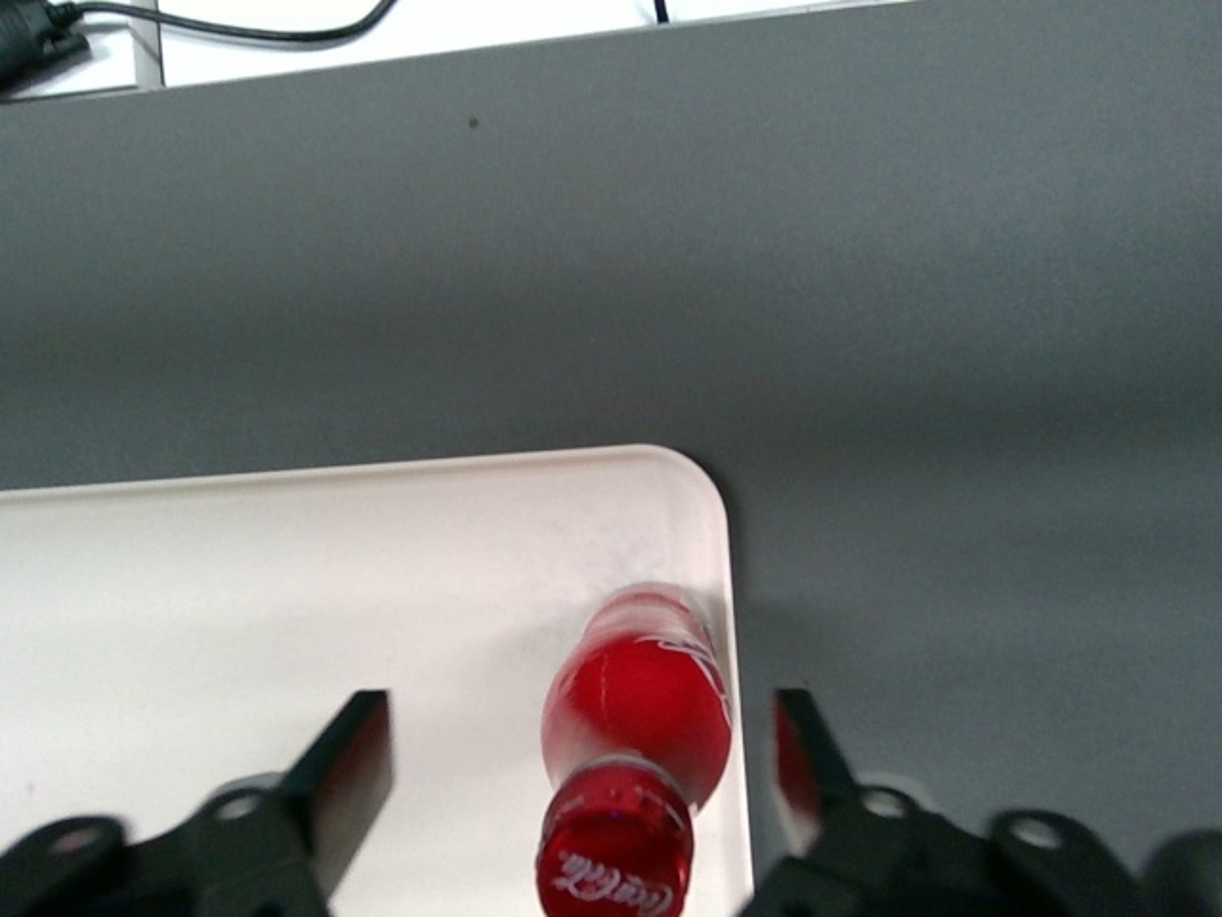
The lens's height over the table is 30.2cm.
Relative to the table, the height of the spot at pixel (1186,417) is 0.0cm.
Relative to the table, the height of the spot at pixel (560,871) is 17.2cm.
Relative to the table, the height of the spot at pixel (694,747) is 12.1cm.
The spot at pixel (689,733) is 12.1cm above the table.
